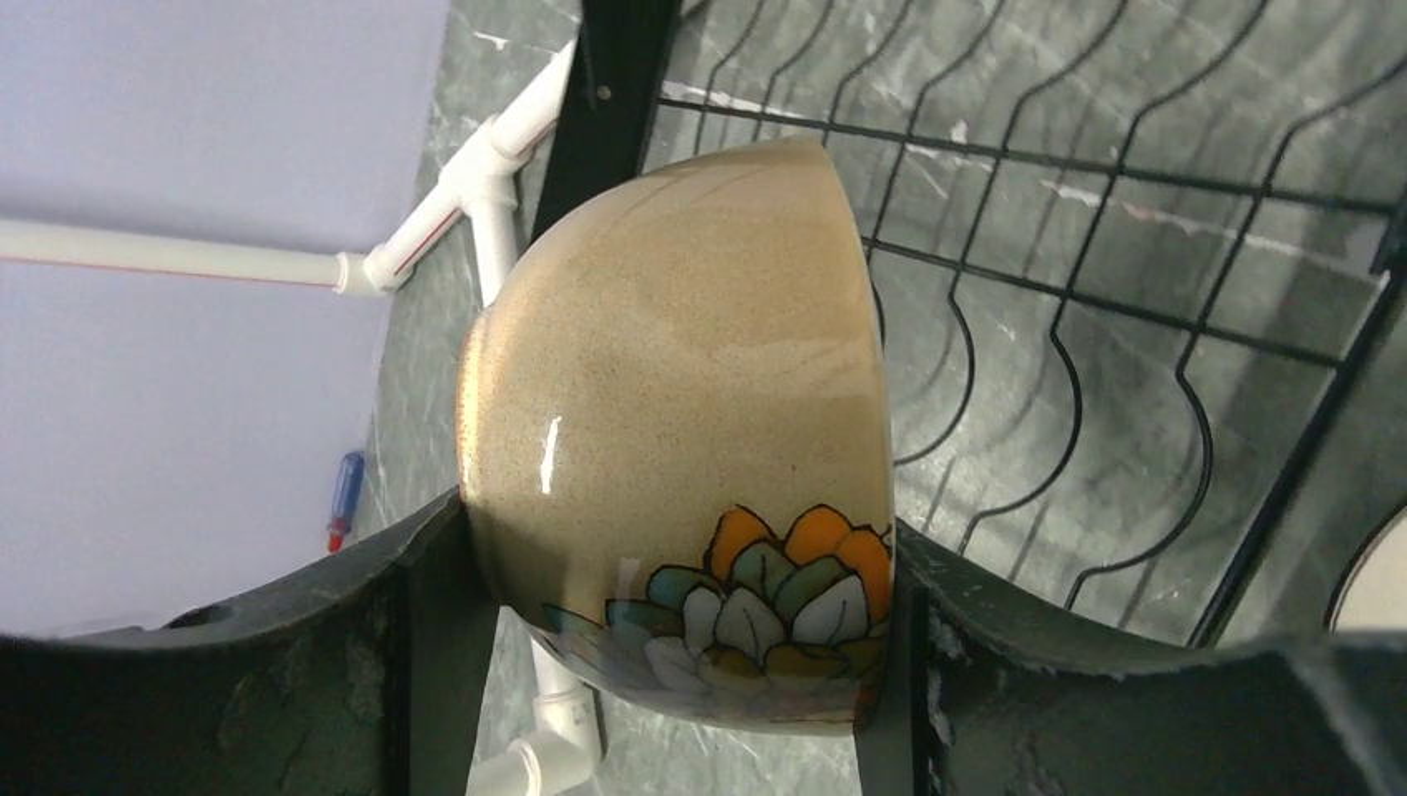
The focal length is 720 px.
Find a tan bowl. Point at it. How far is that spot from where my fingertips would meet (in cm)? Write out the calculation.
Where the fingertips would meet: at (672, 486), depth ~ 14.9 cm
Tan bowl: at (681, 382), depth ~ 9.3 cm
Forward = object depth - fingertip depth = 9.3 - 14.9 = -5.6 cm
Right of the fingertips ~ 0.3 cm
Down from the fingertips ~ -2.0 cm
Straight-line distance = sqrt(forward**2 + right**2 + down**2) = sqrt((-5.6)**2 + 0.3**2 + (-2.0)**2) = 6.0 cm
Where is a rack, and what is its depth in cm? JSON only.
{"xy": [618, 83], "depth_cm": 31.6}
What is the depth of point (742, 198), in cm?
10.2
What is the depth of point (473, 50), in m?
0.515
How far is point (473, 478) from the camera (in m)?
0.108
